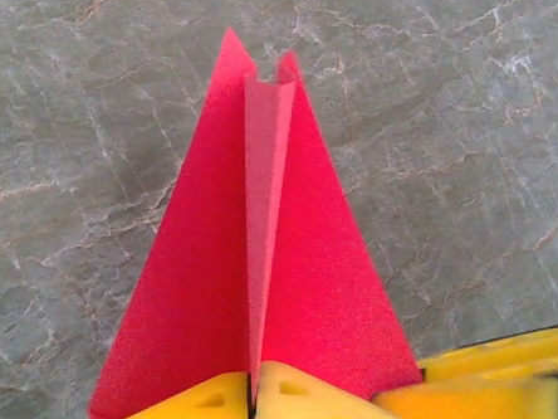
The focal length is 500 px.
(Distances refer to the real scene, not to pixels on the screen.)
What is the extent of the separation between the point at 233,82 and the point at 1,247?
3.22 inches

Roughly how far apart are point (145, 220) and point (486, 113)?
188 mm

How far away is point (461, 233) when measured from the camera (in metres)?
0.232

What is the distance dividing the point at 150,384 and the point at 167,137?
0.290 feet

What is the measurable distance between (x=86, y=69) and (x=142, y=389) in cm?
10.5

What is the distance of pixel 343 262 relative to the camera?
0.114m

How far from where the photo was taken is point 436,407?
0.096 meters

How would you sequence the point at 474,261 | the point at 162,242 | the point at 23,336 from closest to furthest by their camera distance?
the point at 162,242 → the point at 23,336 → the point at 474,261

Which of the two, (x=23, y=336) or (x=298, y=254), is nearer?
(x=298, y=254)

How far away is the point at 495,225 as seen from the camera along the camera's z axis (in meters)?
0.245

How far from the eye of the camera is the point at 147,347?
10.8 cm

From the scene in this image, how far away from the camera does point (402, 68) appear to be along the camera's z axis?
234mm

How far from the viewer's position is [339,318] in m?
0.115

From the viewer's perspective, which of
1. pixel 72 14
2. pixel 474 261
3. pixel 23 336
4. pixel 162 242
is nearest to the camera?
pixel 162 242

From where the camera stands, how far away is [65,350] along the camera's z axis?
14.1 centimetres

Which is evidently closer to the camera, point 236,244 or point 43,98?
point 236,244

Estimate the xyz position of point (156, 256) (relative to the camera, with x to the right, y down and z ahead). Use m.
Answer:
(-0.028, 0.010, 0.110)

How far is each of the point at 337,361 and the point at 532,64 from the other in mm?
246

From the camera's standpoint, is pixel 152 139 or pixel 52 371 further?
pixel 152 139

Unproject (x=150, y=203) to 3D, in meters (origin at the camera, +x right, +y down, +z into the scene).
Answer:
(-0.043, -0.002, 0.162)

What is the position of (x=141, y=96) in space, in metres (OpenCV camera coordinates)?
(-0.047, -0.039, 0.167)

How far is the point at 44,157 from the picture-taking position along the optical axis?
0.485 ft

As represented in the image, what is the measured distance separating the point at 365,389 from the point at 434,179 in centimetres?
13.5
